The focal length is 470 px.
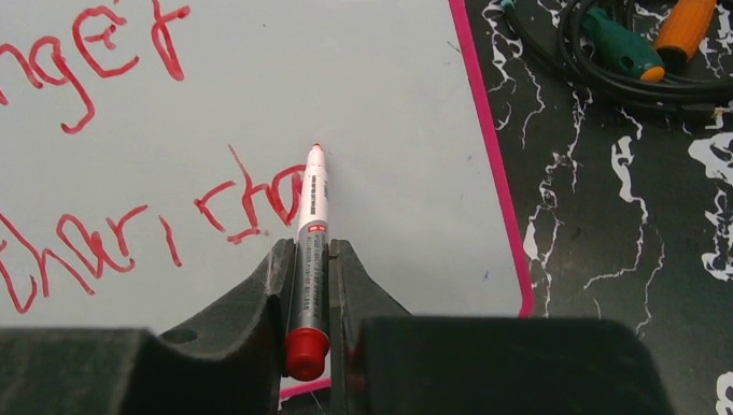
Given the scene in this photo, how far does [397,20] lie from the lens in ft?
0.668

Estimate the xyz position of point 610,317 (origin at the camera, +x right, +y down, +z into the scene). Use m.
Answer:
(0.141, 0.064, 0.280)

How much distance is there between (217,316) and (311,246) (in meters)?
0.057

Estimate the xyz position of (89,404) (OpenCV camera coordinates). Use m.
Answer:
(-0.019, 0.013, 0.030)

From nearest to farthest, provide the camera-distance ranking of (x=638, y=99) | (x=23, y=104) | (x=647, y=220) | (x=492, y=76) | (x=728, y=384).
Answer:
1. (x=23, y=104)
2. (x=728, y=384)
3. (x=647, y=220)
4. (x=638, y=99)
5. (x=492, y=76)

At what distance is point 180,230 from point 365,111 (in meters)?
0.114

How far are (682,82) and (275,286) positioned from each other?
35.2cm

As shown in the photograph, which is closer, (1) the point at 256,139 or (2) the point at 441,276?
(1) the point at 256,139

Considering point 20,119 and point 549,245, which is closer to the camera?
point 20,119

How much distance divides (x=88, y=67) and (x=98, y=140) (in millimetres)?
35

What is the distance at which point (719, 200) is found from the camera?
29.8cm

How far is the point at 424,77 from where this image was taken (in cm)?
21.3

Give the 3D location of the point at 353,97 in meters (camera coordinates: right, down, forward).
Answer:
(-0.006, -0.051, 0.215)

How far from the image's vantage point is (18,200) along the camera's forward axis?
0.230 m

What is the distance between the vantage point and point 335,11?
201 millimetres

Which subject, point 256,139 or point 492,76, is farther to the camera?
point 492,76

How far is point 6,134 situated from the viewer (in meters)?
0.217

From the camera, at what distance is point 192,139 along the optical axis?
0.724 ft

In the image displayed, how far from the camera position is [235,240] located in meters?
0.241

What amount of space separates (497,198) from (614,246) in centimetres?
11.3

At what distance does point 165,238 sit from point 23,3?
12.6 centimetres

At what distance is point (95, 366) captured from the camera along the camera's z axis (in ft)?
0.104

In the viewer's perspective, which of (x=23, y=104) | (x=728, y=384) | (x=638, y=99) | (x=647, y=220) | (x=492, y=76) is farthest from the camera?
(x=492, y=76)
